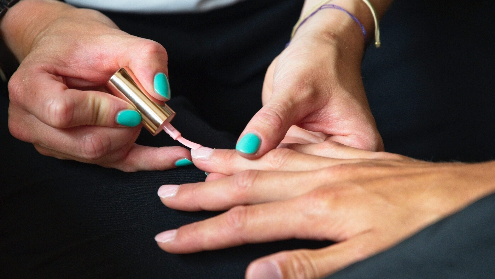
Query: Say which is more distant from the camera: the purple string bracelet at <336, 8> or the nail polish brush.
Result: purple string bracelet
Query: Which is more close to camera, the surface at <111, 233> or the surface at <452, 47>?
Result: surface at <111, 233>
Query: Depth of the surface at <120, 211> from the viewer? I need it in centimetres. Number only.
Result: 26.9
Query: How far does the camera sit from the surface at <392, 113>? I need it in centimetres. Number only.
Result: 45.4
